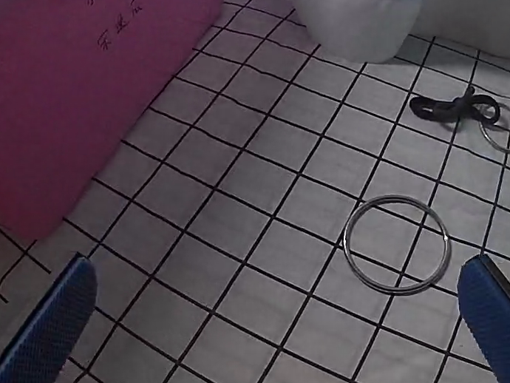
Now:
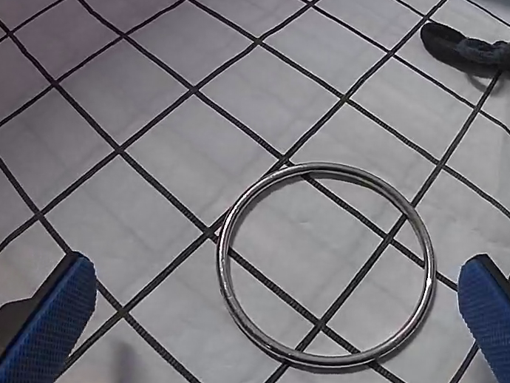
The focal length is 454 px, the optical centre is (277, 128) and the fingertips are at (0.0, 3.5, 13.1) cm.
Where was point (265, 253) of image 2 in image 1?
[365, 247]
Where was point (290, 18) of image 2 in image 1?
[333, 115]
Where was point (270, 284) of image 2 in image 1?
[373, 261]
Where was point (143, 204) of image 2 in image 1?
[298, 240]
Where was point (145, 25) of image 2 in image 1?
[252, 139]
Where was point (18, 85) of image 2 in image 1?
[189, 194]
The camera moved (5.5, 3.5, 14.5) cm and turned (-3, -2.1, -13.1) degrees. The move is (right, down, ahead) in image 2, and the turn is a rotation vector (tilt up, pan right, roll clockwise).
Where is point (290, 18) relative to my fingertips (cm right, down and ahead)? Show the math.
Same point in image 1: (333, 115)
Lens distortion: small
With the camera's turn undone = (333, 115) rotated by (3, 2.1, 13.1) degrees = (354, 106)
Shift in y = 106 − 18 = 88 px
Pixels from centre = 106 − 128 = -22 px
Depth = (focal length × move down − pixels from centre × move ahead) / shift = (454 × 3.5 − (-22) × 14.5) / 88 = (1589 − (-319)) / 88 = 1908 / 88 = 21.7 cm
Right of the camera = (x − centre x) × depth / focal length = (290 − 277) × 21.7 / 454 = 0.6 cm
Down from the camera = (y − centre y) × depth / focal length = (18 − 128) × 21.7 / 454 = -5.3 cm
Offset = (right, down, depth) − fingertips = (0.6, -5.3, 21.7) − (0.0, 3.5, 13.1) = (0.6, -8.8, 8.6) cm
Between the fingers? no
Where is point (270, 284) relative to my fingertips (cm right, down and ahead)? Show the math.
Same point in image 1: (373, 261)
Lens distortion: too large to triangulate
Estimated depth ≈ 13.6 cm
Right of the camera ≈ -0.2 cm
Down from the camera ≈ 4.9 cm
Offset = (right, down, depth) − fingertips = (-0.2, 4.9, 13.6) − (0.0, 3.5, 13.1) = (-0.2, 1.4, 0.5) cm
Between the fingers? maybe
